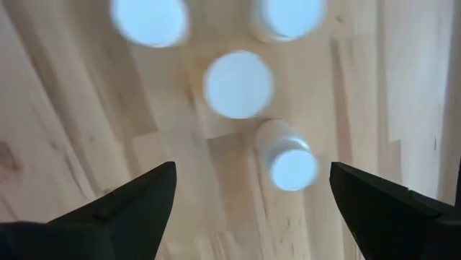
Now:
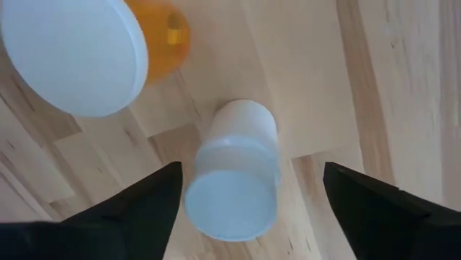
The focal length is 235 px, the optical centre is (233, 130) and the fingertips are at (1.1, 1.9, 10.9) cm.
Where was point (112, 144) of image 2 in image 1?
[179, 142]
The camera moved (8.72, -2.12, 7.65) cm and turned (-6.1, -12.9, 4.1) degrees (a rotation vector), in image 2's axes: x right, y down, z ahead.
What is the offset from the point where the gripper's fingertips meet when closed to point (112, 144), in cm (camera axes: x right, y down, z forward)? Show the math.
Match in image 1: (179, 142)
Lens distortion: small
Without the rotation = (179, 142) rotated by (6.1, 12.9, -4.1) degrees = (233, 119)
Shift in x = 233 − 112 = 121 px
Pixels from centre = 233 − 233 = 0 px
Depth = (focal length × move right − pixels from centre × move ahead) / shift = (235 × 8.72 − 0 × 7.65) / 121 = (2049.2 − 0) / 121 = 2049.2 / 121 = 16.9 cm
Right of the camera = (x − centre x) × depth / focal length = (112 − 233) × 16.9 / 235 = -8.7 cm
Down from the camera = (y − centre y) × depth / focal length = (144 − 130) × 16.9 / 235 = 1.0 cm
From the fingertips = (right, down, depth) − fingertips = (-8.7, 1.0, 16.9) − (1.1, 1.9, 10.9) = (-9.8, -0.9, 6.0) cm
Is that point where the fingertips would close? no
